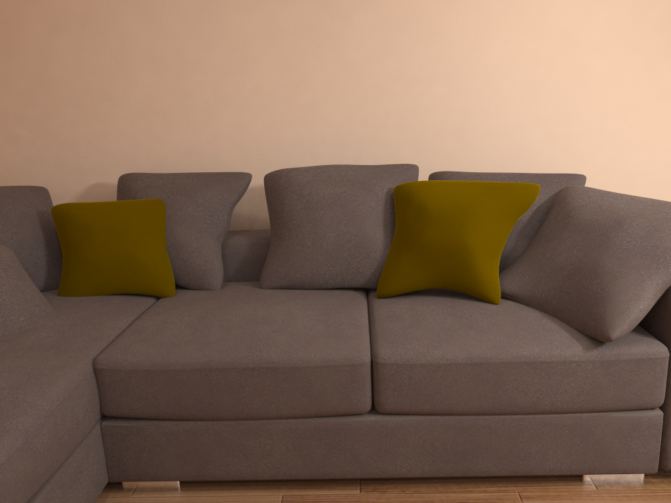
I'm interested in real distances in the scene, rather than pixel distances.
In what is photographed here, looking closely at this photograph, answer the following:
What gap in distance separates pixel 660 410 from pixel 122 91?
3.01m

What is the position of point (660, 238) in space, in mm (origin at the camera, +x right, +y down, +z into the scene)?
(1134, -47, 2030)

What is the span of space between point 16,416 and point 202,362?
59 centimetres

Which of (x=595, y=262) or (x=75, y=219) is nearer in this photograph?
(x=595, y=262)

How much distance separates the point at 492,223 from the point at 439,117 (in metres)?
1.03

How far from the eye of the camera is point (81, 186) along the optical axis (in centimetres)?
339

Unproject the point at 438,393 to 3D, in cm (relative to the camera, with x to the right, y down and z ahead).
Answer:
(36, 50, 203)

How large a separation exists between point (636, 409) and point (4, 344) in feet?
7.52

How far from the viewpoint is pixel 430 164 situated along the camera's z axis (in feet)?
10.8

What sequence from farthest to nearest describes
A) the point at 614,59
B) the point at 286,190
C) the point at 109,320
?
1. the point at 614,59
2. the point at 286,190
3. the point at 109,320

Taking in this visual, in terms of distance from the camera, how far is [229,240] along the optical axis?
9.75ft

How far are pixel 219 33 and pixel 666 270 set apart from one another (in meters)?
2.46

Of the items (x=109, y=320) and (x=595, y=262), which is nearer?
(x=595, y=262)

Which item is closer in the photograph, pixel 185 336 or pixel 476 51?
pixel 185 336

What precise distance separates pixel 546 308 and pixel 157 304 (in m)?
1.68

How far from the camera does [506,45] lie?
313cm

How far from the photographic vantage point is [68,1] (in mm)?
3147

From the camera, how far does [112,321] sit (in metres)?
2.41

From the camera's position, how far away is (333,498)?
2.12 meters

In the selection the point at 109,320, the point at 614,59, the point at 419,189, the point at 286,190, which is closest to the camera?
the point at 109,320

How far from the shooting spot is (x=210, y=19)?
10.3ft

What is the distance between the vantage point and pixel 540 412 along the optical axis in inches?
80.5

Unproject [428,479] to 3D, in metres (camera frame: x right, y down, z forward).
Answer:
(0.35, 0.86, 2.20)
